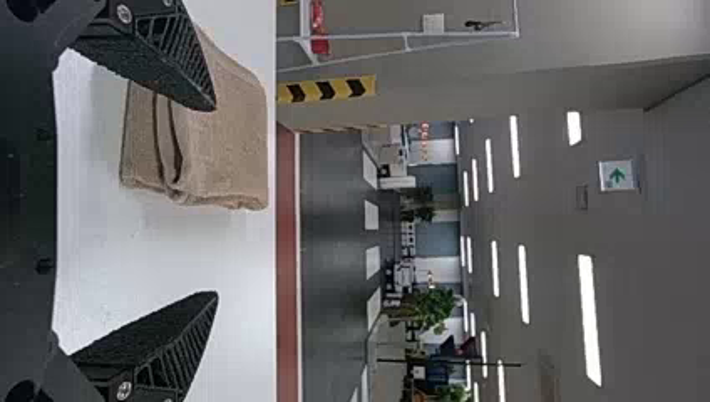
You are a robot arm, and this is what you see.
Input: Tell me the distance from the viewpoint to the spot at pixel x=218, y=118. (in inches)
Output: Roughly 14.7 in
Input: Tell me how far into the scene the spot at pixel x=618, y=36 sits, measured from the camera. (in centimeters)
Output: Roughly 193.3 cm
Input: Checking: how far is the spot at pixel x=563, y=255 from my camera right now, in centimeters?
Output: Roughly 428.4 cm
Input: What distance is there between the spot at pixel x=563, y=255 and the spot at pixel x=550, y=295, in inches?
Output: Roughly 32.3 in
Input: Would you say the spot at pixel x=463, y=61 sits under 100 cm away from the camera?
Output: No
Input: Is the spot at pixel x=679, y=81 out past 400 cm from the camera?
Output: No
